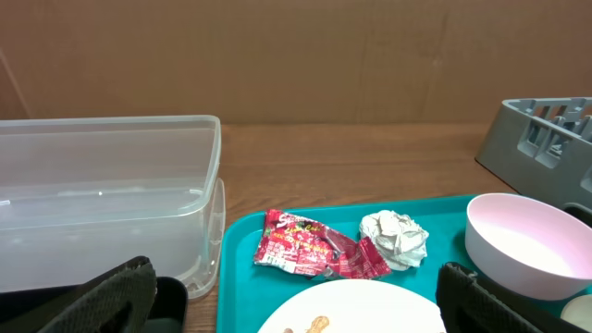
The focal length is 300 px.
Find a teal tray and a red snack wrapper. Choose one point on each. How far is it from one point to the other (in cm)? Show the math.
Teal tray: pixel (257, 287), depth: about 28.2 cm
Red snack wrapper: pixel (302, 248), depth: about 30.5 cm
Gap in the image plane: about 5.3 cm
Depth gap = 30.5 - 28.2 = 2.3 cm
Straight-line distance = sqrt(gap in the image plane^2 + depth gap^2) = sqrt(5.3^2 + 2.3^2) = 5.8 cm
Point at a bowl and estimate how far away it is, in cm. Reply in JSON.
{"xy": [527, 240], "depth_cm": 32.4}
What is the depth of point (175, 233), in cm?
22.7
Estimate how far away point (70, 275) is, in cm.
23.2
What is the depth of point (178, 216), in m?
0.219
